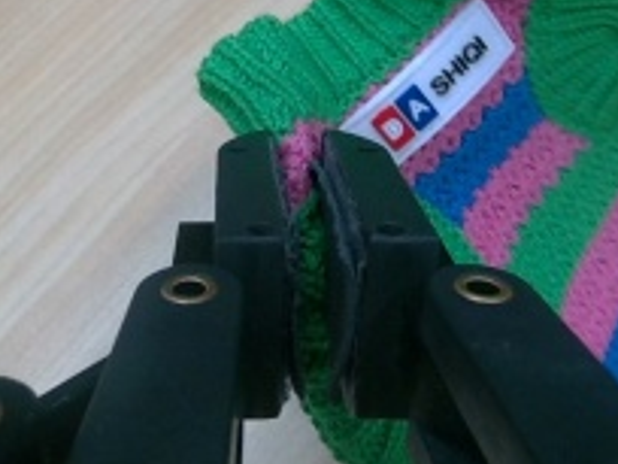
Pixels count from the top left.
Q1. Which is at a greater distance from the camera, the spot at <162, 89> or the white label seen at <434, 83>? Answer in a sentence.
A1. I'd go with the spot at <162, 89>.

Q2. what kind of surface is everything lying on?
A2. a pale wood-grain surface

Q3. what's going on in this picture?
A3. a black two-fingered gripper is pinching the edge of a green, pink and blue striped knitted item that has a white label on it.

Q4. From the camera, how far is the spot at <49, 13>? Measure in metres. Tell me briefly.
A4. Maybe 0.240 metres.

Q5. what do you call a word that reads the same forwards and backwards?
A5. it's called a palindrome, like 'level'.

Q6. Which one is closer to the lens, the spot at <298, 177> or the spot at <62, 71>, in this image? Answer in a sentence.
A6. The spot at <298, 177> is nearer.

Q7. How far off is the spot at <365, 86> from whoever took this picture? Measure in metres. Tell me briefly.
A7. 0.120 metres or so.

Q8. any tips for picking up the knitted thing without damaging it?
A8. pinch a fold gently and avoid snagging the yarn

